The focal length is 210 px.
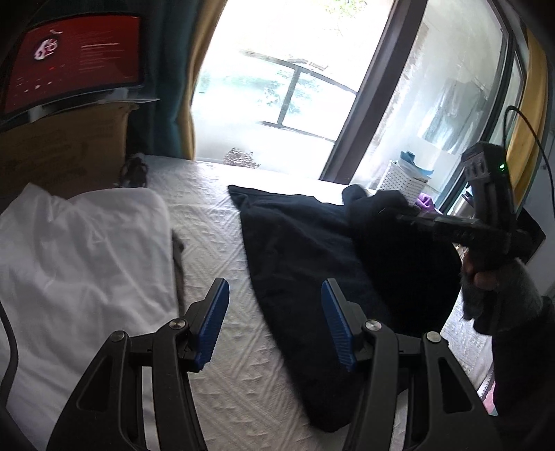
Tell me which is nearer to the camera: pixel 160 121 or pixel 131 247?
pixel 131 247

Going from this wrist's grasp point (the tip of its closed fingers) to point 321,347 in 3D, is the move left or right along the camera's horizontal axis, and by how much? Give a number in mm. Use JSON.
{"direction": "right", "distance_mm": 41}

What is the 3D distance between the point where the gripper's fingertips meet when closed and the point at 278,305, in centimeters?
8.1

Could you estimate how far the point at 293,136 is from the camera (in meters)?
1.802

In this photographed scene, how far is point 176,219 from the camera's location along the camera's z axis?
258 mm

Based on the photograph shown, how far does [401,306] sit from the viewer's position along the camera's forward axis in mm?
230

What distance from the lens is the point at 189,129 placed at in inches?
13.40

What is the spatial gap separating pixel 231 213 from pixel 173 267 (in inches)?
5.39

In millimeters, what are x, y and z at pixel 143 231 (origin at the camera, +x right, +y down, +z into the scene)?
(-135, 2, 188)

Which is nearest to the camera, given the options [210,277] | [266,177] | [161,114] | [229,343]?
[229,343]

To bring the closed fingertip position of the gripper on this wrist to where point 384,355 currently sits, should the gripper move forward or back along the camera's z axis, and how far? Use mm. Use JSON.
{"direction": "back", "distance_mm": 73}

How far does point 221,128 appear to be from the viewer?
5.300 feet

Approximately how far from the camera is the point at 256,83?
1.441 metres

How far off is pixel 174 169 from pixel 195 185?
6.4 centimetres

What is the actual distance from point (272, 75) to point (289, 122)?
0.467 m

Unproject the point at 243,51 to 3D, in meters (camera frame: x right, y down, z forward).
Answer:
(-0.251, -1.396, 1.220)

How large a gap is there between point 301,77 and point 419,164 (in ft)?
4.969

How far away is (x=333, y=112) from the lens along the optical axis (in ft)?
5.767

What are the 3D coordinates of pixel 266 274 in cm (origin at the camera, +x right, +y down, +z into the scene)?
(-1.0, 4.8, 22.3)

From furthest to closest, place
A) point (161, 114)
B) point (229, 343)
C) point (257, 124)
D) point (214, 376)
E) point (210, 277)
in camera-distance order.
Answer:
point (257, 124) → point (161, 114) → point (210, 277) → point (229, 343) → point (214, 376)

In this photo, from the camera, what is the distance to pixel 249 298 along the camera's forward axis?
21.1cm

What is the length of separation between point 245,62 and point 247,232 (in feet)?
5.585

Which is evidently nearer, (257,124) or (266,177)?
(266,177)

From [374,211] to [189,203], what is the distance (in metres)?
0.248

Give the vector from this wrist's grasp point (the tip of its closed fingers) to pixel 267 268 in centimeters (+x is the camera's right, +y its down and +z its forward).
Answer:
(-0.9, 0.7, 9.9)

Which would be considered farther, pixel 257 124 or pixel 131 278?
pixel 257 124

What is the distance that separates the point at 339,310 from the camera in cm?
8.9
